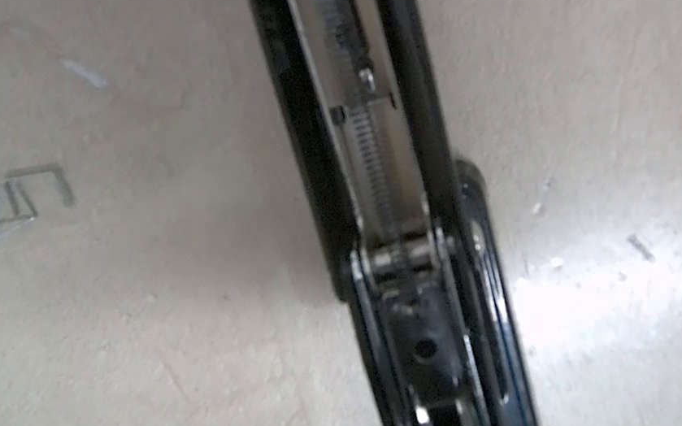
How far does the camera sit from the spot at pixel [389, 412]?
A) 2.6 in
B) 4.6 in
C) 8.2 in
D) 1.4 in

B

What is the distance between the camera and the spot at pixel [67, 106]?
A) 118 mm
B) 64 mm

A

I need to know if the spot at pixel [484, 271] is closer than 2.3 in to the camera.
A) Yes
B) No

B

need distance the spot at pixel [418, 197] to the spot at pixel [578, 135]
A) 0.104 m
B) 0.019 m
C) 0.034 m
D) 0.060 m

C

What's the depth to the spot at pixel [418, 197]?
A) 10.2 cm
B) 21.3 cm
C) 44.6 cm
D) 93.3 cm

A

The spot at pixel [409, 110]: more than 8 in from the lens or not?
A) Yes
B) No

B

